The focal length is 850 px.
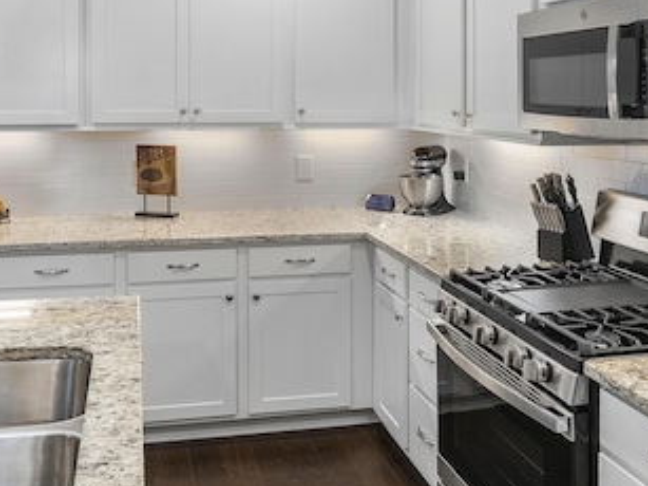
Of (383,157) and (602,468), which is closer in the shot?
(602,468)

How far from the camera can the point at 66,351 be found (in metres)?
1.84

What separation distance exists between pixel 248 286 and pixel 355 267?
1.57 ft

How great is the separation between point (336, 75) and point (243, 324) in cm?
125

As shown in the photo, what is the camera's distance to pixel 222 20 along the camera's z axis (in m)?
3.79

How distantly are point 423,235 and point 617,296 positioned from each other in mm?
1249

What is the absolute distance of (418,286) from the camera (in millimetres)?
3100

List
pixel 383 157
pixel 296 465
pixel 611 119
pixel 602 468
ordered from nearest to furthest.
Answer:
pixel 602 468 < pixel 611 119 < pixel 296 465 < pixel 383 157

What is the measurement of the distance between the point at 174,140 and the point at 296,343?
3.86 ft

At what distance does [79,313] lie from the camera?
2140mm

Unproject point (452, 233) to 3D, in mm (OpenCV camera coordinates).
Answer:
(537, -43, 3620)

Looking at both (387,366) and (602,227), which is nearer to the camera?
(602,227)

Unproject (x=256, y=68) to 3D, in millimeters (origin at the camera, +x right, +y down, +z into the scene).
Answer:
(-312, -801, 3861)

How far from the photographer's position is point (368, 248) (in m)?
3.73

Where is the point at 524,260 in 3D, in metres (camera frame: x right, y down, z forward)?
(0.70, 0.06, 3.05)

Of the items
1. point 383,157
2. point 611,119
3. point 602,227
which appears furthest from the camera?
point 383,157

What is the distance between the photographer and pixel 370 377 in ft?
12.5

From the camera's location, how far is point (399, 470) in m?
3.43

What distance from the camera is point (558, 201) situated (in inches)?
114

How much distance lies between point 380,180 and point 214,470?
5.70 ft

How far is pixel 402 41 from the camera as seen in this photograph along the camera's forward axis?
13.2 ft

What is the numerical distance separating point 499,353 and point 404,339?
41.9 inches

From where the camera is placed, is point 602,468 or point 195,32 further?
point 195,32
